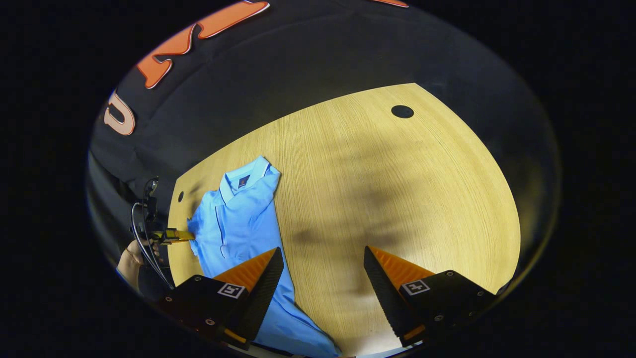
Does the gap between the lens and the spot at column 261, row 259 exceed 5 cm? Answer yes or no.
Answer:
Yes
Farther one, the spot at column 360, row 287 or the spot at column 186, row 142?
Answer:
The spot at column 186, row 142
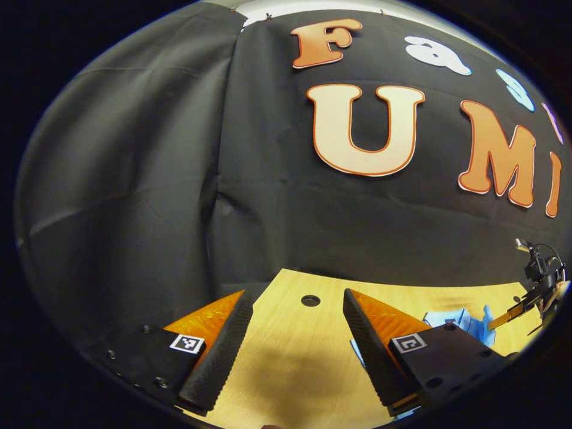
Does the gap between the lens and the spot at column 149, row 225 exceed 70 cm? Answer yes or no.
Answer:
No
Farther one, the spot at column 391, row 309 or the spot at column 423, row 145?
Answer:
The spot at column 423, row 145
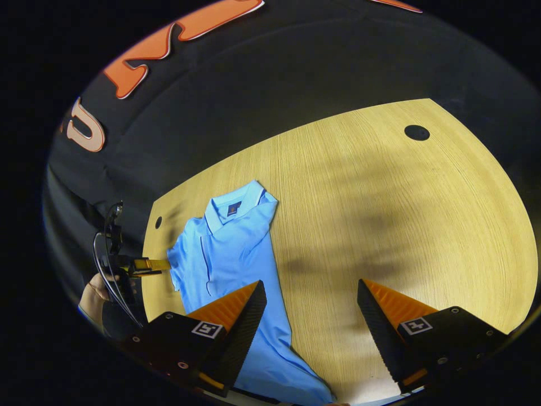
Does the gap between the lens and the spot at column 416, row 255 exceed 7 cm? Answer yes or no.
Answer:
Yes
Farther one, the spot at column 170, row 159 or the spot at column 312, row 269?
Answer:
The spot at column 170, row 159
